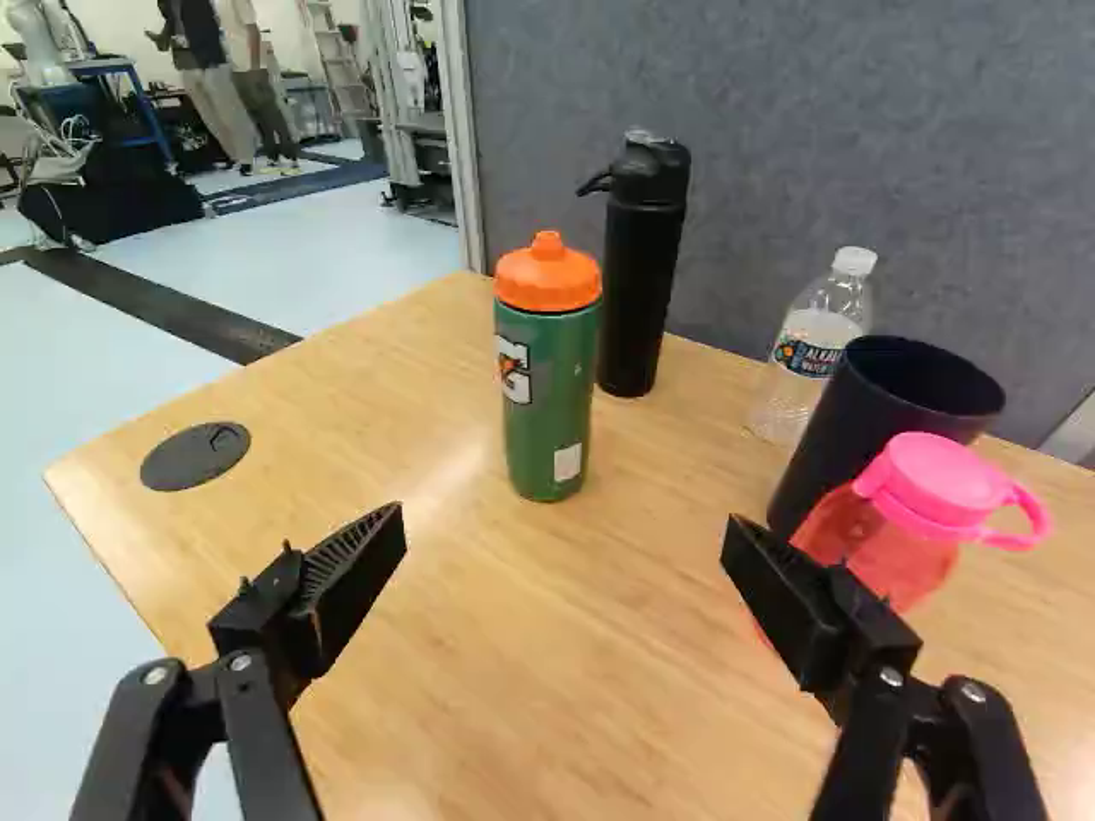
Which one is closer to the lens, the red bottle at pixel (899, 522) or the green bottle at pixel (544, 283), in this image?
red bottle
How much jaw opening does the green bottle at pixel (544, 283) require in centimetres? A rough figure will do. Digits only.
7
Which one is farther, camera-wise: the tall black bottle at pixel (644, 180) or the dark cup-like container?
tall black bottle
